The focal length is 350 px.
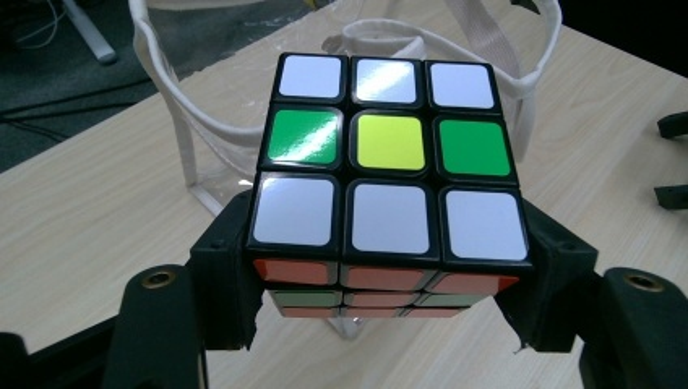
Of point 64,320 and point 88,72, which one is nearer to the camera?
point 64,320

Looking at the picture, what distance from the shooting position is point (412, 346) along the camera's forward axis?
0.836 feet

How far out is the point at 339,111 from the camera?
0.09m

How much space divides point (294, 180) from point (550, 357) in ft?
0.87

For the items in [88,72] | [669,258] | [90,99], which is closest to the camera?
[669,258]

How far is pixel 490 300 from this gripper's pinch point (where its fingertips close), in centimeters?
20.7

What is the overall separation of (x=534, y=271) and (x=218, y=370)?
24.1 centimetres

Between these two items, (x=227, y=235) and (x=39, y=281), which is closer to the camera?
(x=227, y=235)

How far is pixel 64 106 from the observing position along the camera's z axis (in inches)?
50.39

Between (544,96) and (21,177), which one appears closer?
(21,177)

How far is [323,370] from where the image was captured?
246 mm

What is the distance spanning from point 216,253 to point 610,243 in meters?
0.35

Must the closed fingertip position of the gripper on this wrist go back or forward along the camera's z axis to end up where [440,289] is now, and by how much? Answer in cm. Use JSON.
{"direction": "back", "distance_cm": 3.1}

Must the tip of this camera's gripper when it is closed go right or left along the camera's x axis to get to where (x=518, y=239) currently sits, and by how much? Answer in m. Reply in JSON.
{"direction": "right", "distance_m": 0.026}

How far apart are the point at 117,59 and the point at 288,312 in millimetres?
1714

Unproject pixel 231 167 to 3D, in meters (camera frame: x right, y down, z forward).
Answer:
(-0.106, -0.025, 0.335)

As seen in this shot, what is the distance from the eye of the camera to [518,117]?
0.653ft

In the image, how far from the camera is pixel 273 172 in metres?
0.08

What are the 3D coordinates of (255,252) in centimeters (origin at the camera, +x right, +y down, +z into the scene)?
(-1.7, 1.2, 7.0)

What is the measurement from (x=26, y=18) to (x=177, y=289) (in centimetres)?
223.7

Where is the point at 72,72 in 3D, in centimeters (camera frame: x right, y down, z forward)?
(-107.9, -48.7, 139.0)

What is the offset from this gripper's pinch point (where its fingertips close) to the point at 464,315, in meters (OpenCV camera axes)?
(0.083, 0.086, 0.154)

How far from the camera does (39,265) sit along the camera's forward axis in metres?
0.29

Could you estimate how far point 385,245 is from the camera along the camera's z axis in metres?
0.07

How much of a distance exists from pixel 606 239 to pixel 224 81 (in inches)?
16.59

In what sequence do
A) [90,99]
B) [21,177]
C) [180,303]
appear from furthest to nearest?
[90,99] → [21,177] → [180,303]

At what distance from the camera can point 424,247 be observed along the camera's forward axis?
0.231 feet
